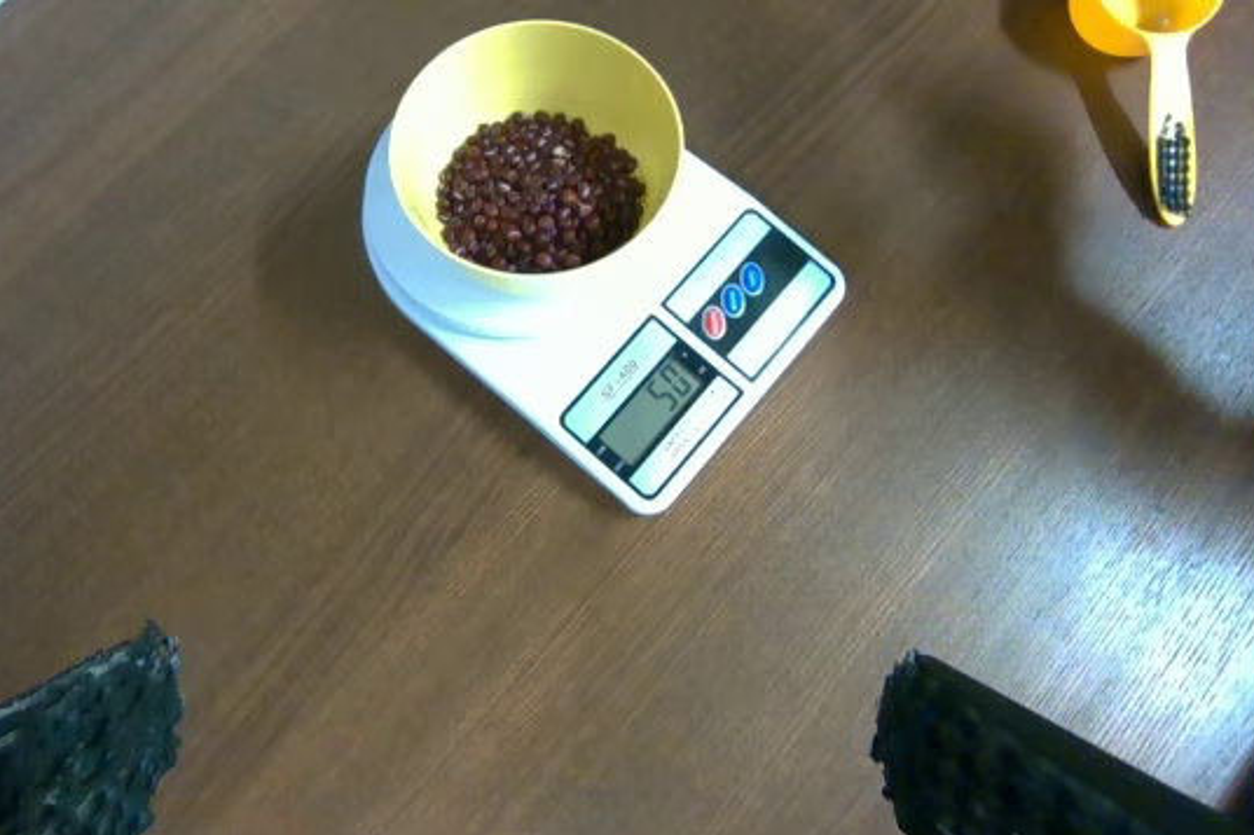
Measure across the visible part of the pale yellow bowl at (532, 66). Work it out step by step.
True size ≈ 11.7 cm
Opposite edges: (412, 85), (653, 219)
Apparent size = √((653 − 412)² + (219 − 85)²) = 276 px
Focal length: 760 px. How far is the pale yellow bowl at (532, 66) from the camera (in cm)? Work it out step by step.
Distance = focal length × true size / apparent size = 760 × 11.7 / 276 = 32.2 cm
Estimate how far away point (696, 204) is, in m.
0.365
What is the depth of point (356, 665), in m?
0.338
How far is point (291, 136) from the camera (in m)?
0.414
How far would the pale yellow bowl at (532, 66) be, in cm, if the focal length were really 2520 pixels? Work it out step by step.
Distance = focal length × true size / apparent size = 2520 × 11.7 / 276 = 106.8 cm
